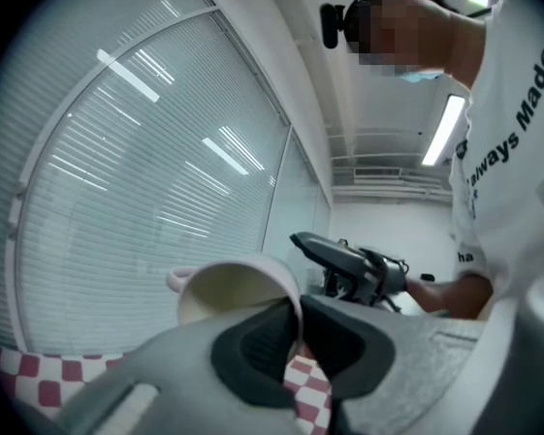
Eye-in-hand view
Is the surface at (356,216) at less than 700 cm from the camera? Write 1 for yes and 0 for no.
1
From the camera, how far is the surface at (259,136) (cm)?
Maybe 106 cm.
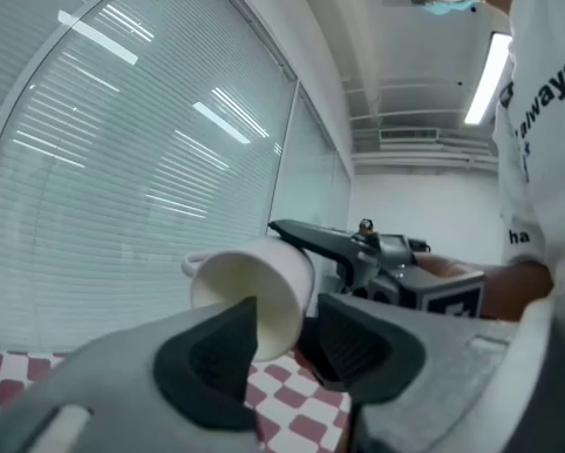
Is the surface at (276,90) at less than 52 cm from the camera? Write 1 for yes and 0 for no.
0
From the camera, how far is the surface at (392,183) (cm)?
Maybe 335 cm.
